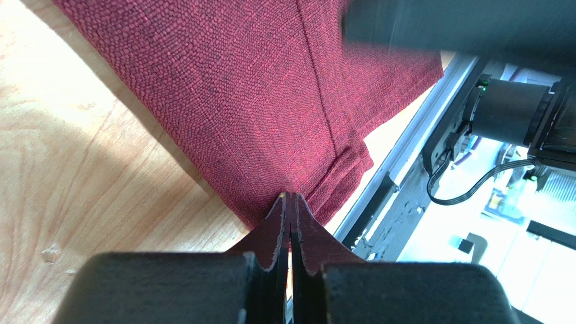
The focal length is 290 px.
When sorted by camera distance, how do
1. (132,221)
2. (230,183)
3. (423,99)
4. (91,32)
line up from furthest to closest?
(423,99) → (230,183) → (132,221) → (91,32)

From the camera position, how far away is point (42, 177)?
79mm

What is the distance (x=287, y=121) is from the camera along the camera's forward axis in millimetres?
137

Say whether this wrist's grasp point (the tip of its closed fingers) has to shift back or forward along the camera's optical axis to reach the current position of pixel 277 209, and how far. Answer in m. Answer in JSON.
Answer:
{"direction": "back", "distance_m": 0.030}

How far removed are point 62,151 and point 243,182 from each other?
6.4 cm

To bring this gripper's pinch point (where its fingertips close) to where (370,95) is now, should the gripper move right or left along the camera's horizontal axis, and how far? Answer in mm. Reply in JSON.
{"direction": "right", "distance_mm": 49}

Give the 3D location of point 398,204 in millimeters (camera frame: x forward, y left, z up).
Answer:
(284, -104, -39)

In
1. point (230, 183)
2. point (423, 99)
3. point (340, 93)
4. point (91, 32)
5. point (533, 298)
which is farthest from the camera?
point (533, 298)

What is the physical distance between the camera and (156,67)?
0.284ft

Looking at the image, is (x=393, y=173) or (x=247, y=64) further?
(x=393, y=173)

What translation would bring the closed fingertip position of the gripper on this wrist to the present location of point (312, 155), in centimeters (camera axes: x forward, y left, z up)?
(1.0, -1.2, 2.4)

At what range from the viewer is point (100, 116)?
0.084m

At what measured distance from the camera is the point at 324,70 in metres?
0.142

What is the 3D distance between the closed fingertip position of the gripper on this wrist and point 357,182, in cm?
6.5

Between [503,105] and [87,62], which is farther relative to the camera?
[503,105]

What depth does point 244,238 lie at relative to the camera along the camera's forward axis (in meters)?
0.089

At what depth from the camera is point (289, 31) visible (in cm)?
11.8

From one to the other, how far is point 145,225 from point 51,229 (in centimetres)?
2.7

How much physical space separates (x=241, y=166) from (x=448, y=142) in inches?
10.49

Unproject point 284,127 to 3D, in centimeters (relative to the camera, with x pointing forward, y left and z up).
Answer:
(13.6, 0.4, 1.7)

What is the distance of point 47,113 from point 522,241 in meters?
4.338

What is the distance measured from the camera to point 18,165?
2.92 inches

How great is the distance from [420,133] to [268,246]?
9.13 inches

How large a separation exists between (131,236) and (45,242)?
0.079 feet

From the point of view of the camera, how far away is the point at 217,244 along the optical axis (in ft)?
0.439

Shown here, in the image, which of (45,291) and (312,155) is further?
(312,155)

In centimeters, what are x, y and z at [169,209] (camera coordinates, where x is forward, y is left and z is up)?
(11.0, 4.6, -1.7)
